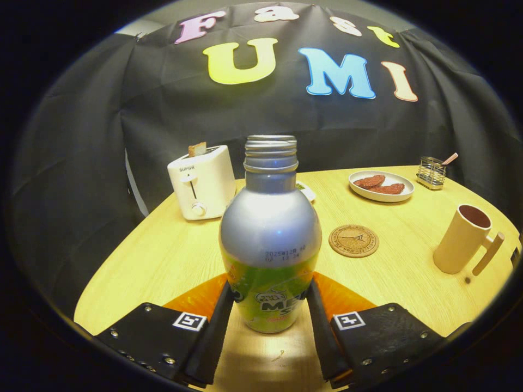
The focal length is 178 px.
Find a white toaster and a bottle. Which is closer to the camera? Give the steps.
White toaster: pixel (200, 182), depth ~ 34.5 cm
Bottle: pixel (270, 233), depth ~ 8.3 cm
Compare the depths: 8.3 < 34.5
Answer: bottle
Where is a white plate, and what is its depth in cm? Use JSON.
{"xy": [382, 194], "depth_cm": 38.1}
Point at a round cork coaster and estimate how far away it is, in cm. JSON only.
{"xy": [354, 240], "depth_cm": 28.8}
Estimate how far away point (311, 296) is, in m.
0.11
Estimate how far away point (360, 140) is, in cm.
65.5
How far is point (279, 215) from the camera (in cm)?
8.5
